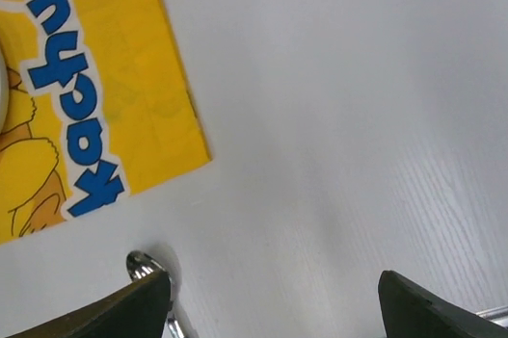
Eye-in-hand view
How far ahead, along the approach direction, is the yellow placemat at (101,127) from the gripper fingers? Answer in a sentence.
In the gripper's forward direction, the gap from the tips to the yellow placemat at (101,127) measures 23.8 centimetres.
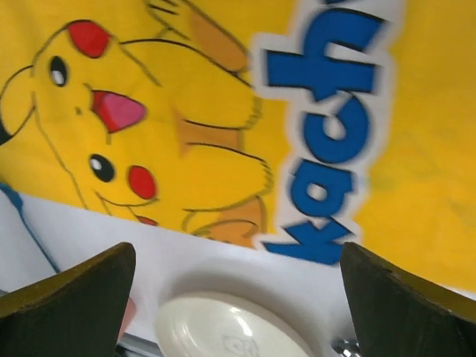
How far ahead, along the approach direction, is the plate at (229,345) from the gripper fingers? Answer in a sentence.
In the gripper's forward direction, the gap from the tips to the plate at (229,345) measures 4.7 centimetres.
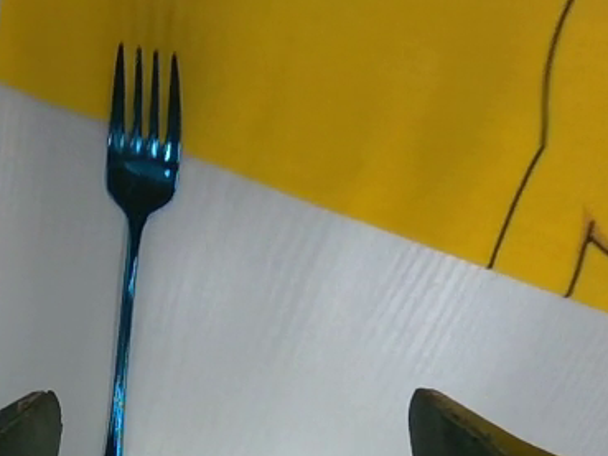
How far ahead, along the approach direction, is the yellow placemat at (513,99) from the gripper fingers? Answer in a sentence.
In the gripper's forward direction, the gap from the tips to the yellow placemat at (513,99) measures 10.2 centimetres.
